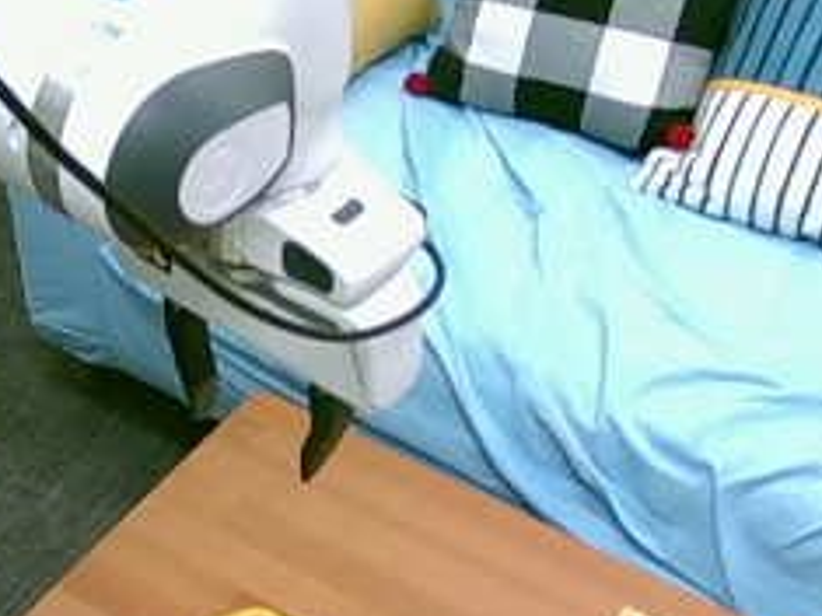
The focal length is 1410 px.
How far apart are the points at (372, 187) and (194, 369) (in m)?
0.196
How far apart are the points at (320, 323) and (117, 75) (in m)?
0.204
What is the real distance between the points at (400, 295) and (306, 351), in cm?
7.2
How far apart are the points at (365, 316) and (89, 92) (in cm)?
19.2
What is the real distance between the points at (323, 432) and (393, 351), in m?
0.100
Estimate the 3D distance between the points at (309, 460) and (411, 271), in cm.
15.8
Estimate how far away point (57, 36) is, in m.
0.622
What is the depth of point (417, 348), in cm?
76.2
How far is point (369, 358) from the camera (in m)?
0.743
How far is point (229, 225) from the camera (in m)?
0.636
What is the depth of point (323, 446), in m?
0.842
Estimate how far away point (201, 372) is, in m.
0.880
